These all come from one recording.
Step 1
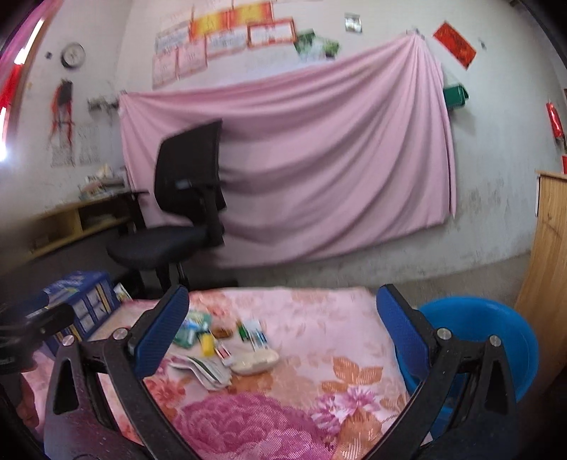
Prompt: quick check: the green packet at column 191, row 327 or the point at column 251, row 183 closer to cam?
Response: The green packet at column 191, row 327 is closer.

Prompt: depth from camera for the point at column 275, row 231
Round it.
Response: Somewhere near 110cm.

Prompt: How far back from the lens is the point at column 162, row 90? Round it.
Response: Depth: 103cm.

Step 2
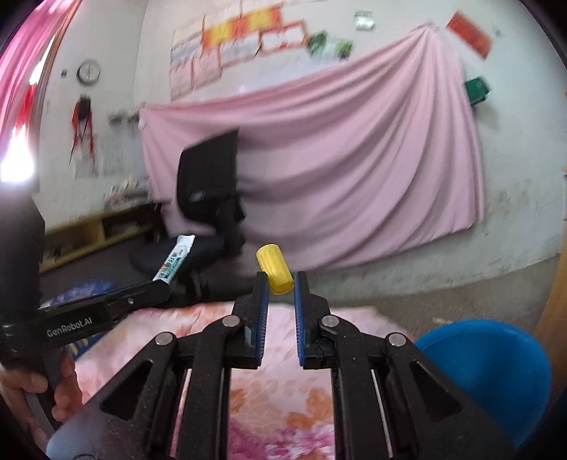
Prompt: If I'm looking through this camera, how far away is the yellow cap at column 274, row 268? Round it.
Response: The yellow cap at column 274, row 268 sits about 13cm away.

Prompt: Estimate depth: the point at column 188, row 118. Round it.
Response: Depth: 106cm.

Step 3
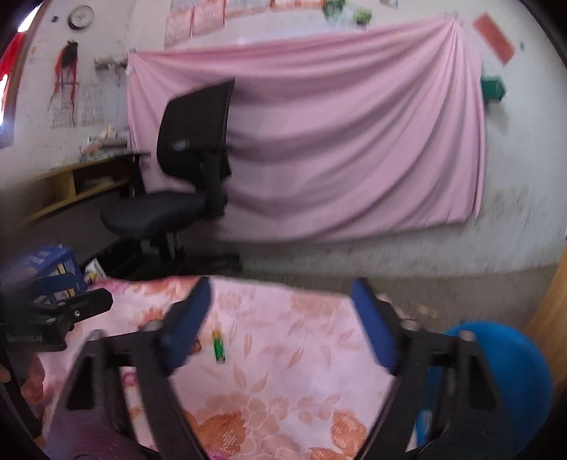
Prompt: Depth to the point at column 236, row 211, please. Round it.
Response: Estimated at 104cm.

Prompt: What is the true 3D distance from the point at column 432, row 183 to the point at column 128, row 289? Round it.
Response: I'd say 110cm.

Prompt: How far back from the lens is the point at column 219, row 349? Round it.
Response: The camera is 20cm from the point at column 219, row 349.

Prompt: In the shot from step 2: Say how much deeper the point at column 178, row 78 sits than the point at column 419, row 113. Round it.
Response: Just about 33cm.

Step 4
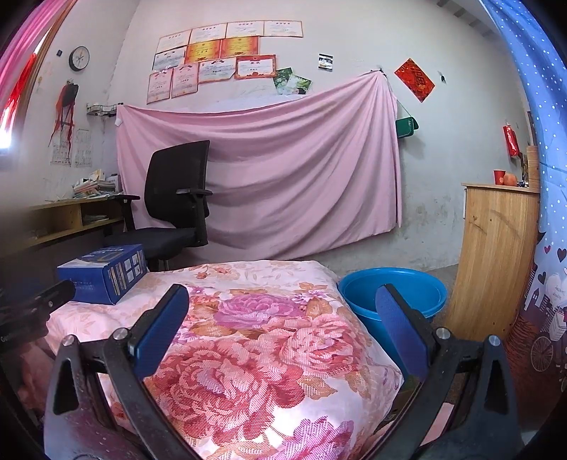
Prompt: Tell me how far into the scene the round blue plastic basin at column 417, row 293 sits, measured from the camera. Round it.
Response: The round blue plastic basin at column 417, row 293 sits about 49cm away.

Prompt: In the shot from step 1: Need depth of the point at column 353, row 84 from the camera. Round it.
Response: Around 88cm.

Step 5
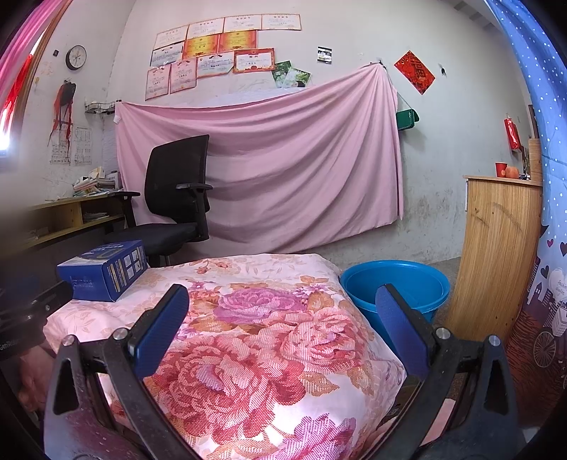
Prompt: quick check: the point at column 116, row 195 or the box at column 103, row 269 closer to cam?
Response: The box at column 103, row 269.

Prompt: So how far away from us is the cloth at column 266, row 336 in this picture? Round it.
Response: 23cm or so.

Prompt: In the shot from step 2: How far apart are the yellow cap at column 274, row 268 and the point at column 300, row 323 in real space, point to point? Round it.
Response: Somewhere around 5cm.

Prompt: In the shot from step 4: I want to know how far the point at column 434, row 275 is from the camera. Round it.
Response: Its depth is about 139cm.

